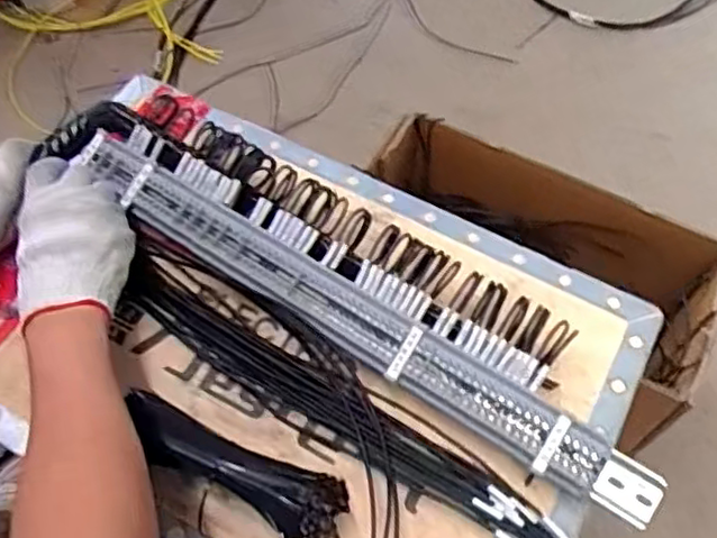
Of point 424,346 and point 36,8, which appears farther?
point 36,8

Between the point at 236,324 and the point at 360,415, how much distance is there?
4.75 inches

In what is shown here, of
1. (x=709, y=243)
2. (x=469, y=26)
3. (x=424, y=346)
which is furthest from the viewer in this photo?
(x=469, y=26)

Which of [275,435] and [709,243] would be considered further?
[709,243]

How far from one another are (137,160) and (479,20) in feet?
2.858

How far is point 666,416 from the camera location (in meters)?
0.717

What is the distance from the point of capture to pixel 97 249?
1.656 feet

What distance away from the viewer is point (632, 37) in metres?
1.265

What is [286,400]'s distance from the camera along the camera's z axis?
1.733 ft

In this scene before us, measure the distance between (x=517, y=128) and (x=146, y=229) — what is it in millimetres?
772

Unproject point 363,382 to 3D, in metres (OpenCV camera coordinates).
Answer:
(0.004, 0.082, 0.536)

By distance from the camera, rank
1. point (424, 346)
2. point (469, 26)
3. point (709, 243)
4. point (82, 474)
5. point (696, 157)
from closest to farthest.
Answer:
point (82, 474), point (424, 346), point (709, 243), point (696, 157), point (469, 26)

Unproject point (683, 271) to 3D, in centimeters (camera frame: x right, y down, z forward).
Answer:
(36.0, 0.2, 81.2)

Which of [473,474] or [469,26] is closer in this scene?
[473,474]

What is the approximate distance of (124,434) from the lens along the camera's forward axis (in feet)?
1.333

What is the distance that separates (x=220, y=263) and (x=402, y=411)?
17.1 centimetres

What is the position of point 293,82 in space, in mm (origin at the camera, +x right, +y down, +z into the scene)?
(-109, -313, 1217)

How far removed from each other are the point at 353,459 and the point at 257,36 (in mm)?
930

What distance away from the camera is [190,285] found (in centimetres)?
56.4

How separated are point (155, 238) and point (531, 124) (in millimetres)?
779

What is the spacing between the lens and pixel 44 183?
20.90 inches

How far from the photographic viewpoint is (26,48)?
124.5cm

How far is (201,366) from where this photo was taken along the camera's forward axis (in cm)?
54.3
